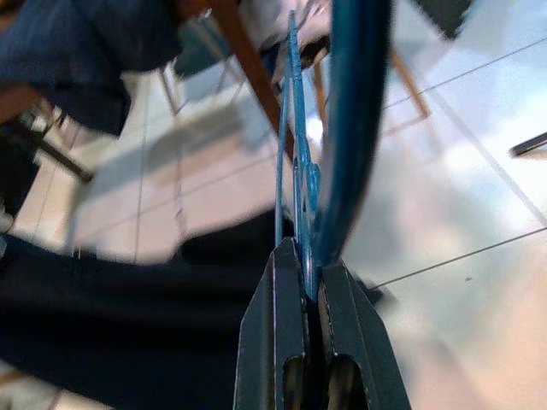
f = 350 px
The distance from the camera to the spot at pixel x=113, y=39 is 23.8 in.
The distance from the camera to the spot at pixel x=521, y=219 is 32.6 in.
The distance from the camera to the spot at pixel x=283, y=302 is 2.9 in.
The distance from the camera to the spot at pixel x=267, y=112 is 27.5 in.
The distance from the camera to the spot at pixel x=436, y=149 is 40.9 in.
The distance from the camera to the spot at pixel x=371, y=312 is 2.9 in.
